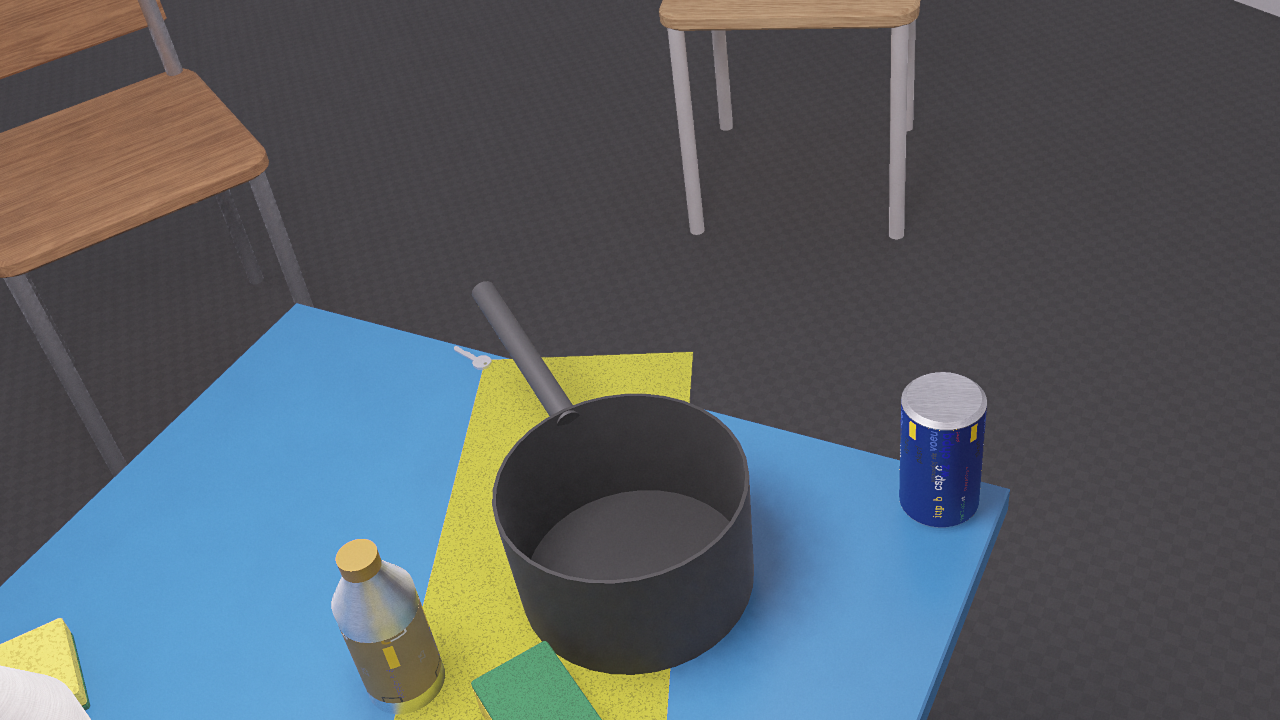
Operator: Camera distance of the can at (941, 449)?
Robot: about 1005 mm
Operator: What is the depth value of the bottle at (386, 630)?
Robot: about 929 mm
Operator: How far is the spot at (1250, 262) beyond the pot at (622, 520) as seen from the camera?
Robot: about 1120 mm
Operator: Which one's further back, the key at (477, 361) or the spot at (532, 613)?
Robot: the key at (477, 361)
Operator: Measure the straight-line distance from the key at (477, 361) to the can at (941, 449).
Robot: about 501 mm
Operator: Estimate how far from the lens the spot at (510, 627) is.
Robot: about 1044 mm
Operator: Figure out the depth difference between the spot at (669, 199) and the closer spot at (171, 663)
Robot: about 1531 mm
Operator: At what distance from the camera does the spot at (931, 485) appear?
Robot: about 1034 mm
